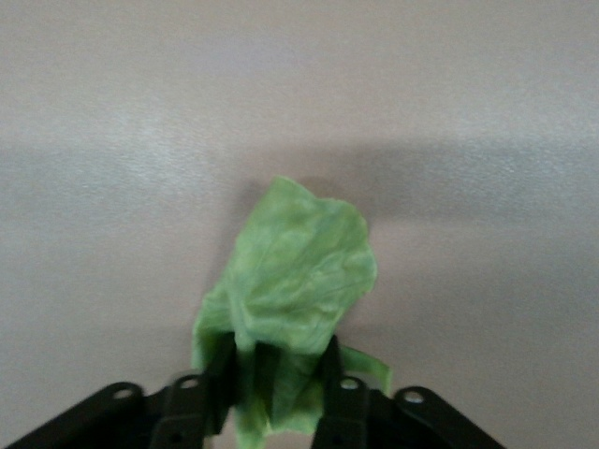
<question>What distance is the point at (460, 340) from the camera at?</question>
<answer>About 15.5 centimeters.</answer>
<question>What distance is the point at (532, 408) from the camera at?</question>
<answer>About 16.0 centimeters.</answer>
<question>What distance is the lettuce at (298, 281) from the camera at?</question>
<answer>About 12.6 centimeters.</answer>
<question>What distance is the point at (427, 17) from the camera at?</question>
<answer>About 13.5 centimeters.</answer>
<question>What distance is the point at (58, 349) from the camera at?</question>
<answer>About 15.8 centimeters.</answer>
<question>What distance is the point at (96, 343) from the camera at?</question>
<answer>About 15.7 centimeters.</answer>
